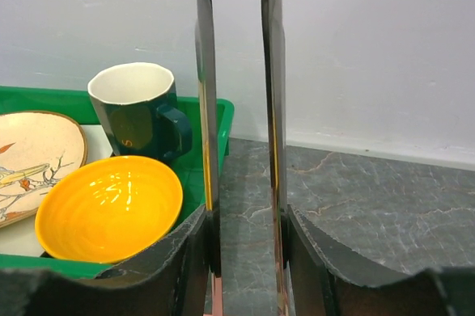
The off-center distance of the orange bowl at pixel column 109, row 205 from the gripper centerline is 137 mm to the left.
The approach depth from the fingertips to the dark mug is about 156 mm.
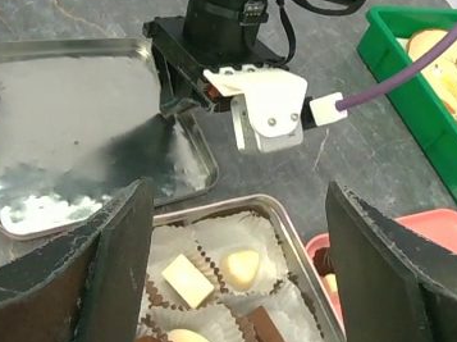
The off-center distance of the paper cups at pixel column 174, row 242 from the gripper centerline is 50 mm to the left.
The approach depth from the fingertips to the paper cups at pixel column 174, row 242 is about 92 mm.
